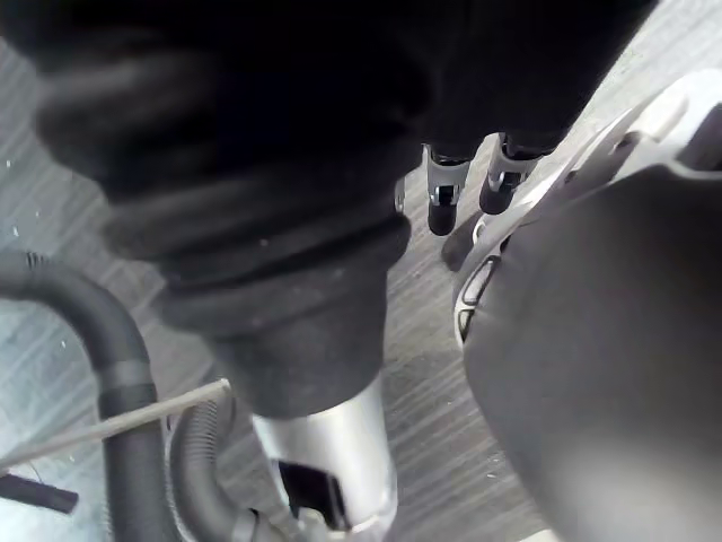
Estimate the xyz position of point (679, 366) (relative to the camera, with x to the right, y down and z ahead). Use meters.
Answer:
(0.111, 0.028, 0.115)

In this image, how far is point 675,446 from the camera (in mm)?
113

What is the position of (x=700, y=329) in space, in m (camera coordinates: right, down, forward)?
(0.114, 0.015, 0.111)

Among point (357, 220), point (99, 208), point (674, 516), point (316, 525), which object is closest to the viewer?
point (357, 220)

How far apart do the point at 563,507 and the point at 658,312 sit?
9.8 centimetres

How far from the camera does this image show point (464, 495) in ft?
2.053

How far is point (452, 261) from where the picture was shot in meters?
0.577

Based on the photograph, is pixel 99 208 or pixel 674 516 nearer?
pixel 674 516

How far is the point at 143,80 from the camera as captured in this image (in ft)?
0.141

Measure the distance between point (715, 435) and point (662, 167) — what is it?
0.096 m

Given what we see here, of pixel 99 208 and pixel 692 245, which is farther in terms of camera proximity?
pixel 99 208

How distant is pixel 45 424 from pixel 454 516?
0.978m

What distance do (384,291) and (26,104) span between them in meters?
1.139

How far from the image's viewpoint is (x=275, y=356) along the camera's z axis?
0.062 metres

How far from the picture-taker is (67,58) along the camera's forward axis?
41 millimetres

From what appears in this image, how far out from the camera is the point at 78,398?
0.812 metres

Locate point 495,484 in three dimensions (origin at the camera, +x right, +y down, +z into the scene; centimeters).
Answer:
(25.7, 35.9, 61.3)

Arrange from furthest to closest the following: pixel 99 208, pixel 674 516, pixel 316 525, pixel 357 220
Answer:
pixel 99 208 > pixel 674 516 > pixel 316 525 > pixel 357 220

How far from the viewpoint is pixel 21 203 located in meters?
0.812

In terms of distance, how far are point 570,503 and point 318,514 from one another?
0.132 metres

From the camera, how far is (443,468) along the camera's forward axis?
2.077 feet

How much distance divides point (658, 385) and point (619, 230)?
0.061m

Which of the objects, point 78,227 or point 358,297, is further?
point 78,227
